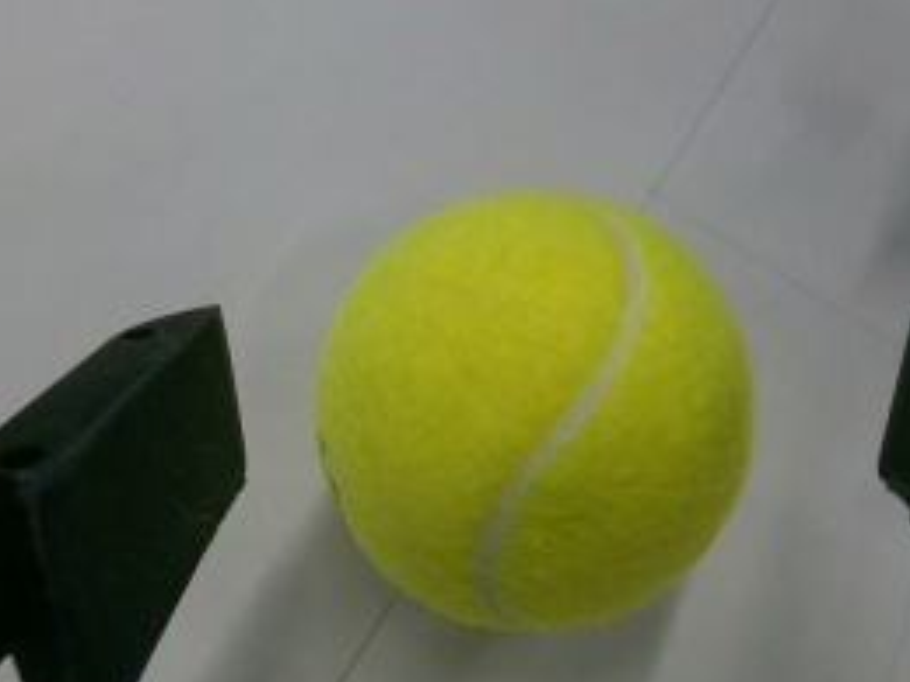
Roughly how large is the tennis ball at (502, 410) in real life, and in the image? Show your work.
Real span ≈ 6.0 cm
Endpoints: (316, 410), (750, 410)
Span in the image = 750 - 316 = 434 px
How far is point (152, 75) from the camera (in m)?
0.171
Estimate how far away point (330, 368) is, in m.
0.104
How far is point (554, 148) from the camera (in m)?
0.190
